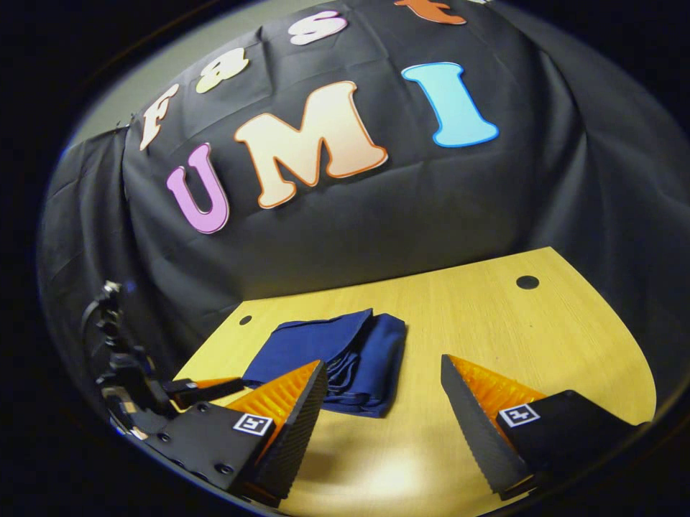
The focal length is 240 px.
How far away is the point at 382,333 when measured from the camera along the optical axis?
1.335ft

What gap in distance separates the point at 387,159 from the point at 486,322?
473mm

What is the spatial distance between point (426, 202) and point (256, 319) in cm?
68.7

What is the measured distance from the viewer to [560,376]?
0.20m

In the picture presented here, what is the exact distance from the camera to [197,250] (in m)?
0.78

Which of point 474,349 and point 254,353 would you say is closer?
point 474,349

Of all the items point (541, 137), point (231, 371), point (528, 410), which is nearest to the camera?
point (528, 410)

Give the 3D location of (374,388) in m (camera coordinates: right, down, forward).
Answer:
(0.036, 0.220, 0.293)

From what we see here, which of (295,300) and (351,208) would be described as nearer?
(351,208)

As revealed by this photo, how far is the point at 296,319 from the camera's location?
667 mm

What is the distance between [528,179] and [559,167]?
0.432 ft

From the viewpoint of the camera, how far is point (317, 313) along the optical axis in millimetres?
665

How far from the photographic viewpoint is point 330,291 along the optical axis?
2.433ft

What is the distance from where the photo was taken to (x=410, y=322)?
487mm

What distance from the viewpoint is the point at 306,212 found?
616 mm

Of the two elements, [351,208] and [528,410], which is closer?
[528,410]

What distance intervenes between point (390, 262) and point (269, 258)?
1.250 feet

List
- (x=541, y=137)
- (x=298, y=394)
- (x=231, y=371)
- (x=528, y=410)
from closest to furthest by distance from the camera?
(x=528, y=410) → (x=298, y=394) → (x=541, y=137) → (x=231, y=371)

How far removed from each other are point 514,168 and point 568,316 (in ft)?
1.37

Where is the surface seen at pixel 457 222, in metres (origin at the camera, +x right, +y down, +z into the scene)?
(0.279, -0.106, 0.525)

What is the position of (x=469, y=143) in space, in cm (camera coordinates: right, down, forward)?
(27.8, -31.1, 42.1)

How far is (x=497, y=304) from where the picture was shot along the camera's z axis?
0.43m

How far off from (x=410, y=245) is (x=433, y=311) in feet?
0.69
